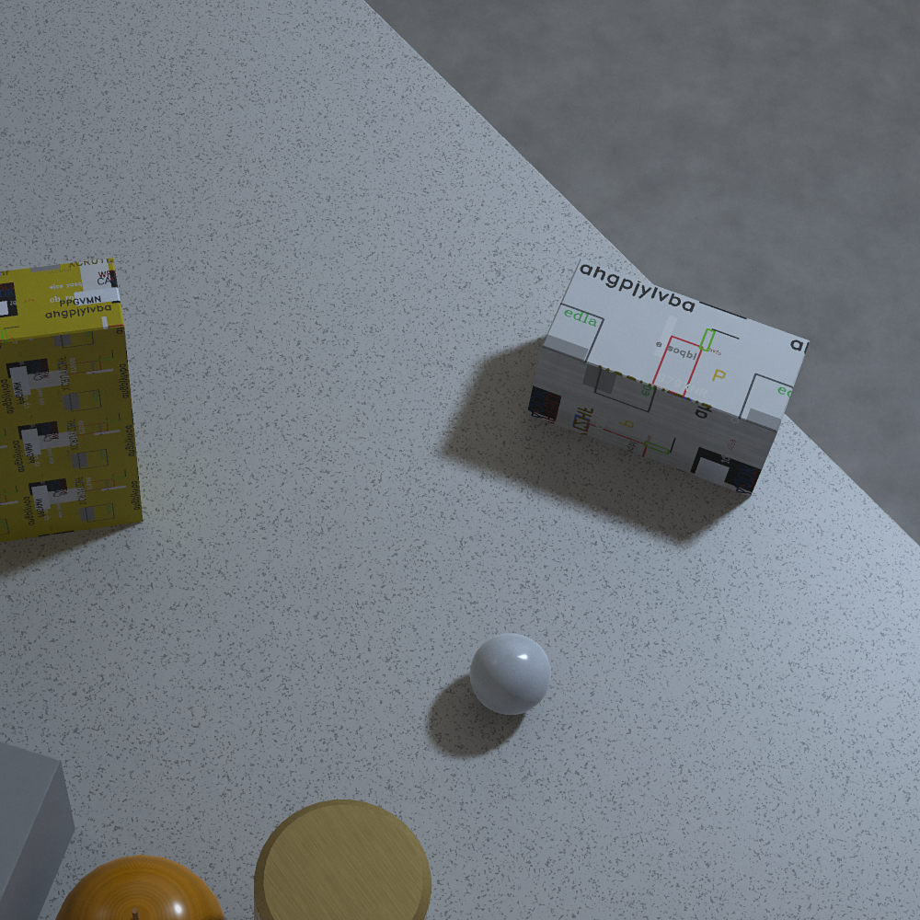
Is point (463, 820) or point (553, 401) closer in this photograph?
point (463, 820)

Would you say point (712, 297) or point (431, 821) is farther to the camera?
point (712, 297)

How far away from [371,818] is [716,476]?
0.32 m

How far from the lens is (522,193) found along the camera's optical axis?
1.18 meters

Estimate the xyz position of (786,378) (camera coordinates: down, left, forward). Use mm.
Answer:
(-42, -167, 1052)

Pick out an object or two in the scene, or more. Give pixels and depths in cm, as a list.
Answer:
- box [665, 376]: 104.6 cm

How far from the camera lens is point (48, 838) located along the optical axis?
0.92 meters

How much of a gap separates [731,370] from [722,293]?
1269mm

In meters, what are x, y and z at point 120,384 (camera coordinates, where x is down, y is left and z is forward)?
(-0.035, 0.156, 0.939)

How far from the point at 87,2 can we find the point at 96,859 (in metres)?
0.54

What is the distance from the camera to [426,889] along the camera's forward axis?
85.4 cm

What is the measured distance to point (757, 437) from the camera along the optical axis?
1.04m

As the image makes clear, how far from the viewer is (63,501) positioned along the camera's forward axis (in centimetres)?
101.8

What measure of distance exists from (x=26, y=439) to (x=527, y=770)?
0.947 ft

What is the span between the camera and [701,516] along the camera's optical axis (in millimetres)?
1083

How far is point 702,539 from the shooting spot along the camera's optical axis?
1.08 m

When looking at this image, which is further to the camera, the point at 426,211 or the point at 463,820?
the point at 426,211

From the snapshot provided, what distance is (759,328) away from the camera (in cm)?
106.7
